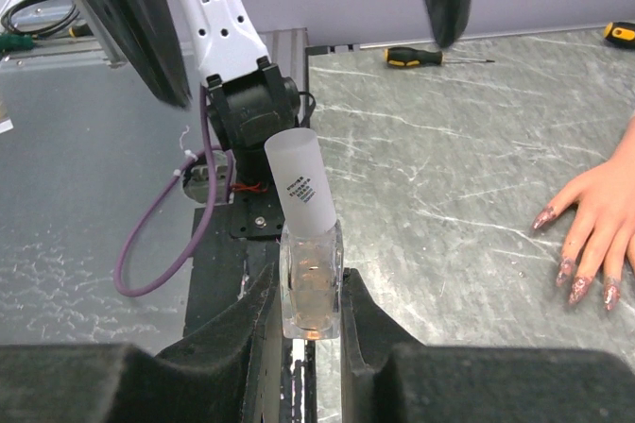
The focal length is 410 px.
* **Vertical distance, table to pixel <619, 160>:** 1.2 in
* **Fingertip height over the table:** 9.6 in
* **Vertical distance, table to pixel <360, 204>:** 0.0 in
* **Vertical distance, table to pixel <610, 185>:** 1.2 in
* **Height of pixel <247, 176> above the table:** 0.9 in
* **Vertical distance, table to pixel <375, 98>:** 0.0 in
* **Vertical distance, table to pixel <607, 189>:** 1.2 in
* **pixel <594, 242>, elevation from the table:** 0.9 in
